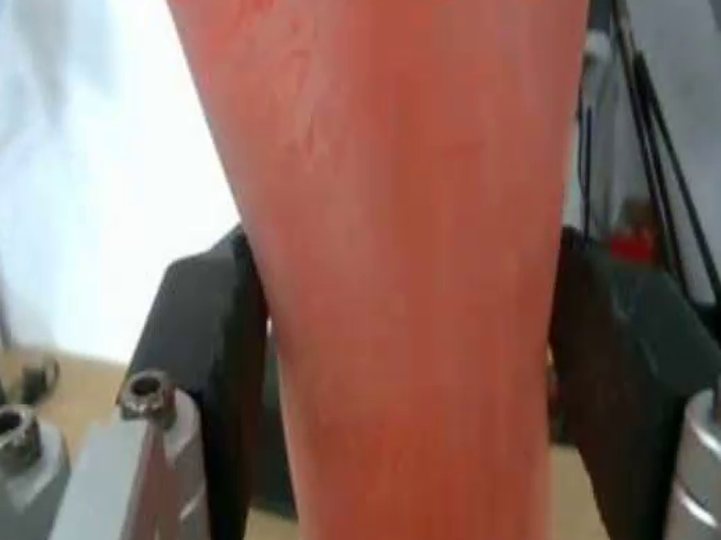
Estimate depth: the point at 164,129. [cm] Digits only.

73.4

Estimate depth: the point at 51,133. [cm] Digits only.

80.5

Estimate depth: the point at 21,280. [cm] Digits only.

88.9

